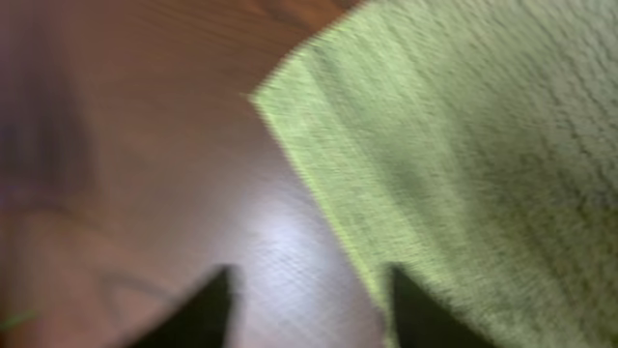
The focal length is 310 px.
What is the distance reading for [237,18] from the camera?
179 mm

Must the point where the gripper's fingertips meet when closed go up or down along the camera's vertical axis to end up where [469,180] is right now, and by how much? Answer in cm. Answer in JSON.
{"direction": "up", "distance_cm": 3.1}

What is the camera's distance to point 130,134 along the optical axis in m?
0.217

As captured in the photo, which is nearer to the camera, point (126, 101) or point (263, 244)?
point (263, 244)

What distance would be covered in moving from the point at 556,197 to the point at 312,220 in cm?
10.9

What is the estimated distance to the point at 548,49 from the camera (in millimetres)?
126

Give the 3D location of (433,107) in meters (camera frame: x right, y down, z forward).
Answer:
(0.058, -0.030, 0.143)

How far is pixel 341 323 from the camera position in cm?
16.7

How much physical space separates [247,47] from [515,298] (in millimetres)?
182

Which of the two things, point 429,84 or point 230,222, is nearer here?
point 429,84

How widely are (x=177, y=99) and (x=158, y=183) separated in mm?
58

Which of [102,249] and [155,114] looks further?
[102,249]

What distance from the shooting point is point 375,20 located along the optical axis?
150 mm

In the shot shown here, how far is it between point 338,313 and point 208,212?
0.098 m

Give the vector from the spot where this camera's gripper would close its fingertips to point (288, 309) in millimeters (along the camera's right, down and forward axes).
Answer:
(-10, 44, 84)

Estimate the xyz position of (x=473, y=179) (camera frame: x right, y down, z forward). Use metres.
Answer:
(0.075, 0.003, 0.139)

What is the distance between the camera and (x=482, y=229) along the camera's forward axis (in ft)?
0.456

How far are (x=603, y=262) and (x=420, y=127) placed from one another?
3.50 inches

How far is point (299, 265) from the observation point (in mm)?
174

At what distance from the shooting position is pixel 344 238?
0.535 ft

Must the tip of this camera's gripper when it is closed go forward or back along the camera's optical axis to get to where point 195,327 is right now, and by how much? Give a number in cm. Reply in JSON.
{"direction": "back", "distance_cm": 3.6}

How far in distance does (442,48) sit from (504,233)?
8.6 centimetres

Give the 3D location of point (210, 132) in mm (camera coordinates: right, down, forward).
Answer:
(-58, -24, 191)

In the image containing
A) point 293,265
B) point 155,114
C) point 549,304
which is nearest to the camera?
point 549,304

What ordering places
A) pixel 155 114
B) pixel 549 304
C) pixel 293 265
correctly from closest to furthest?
1. pixel 549 304
2. pixel 293 265
3. pixel 155 114

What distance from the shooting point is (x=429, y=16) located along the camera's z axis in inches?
5.56

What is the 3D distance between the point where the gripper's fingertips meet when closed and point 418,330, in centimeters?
4.0
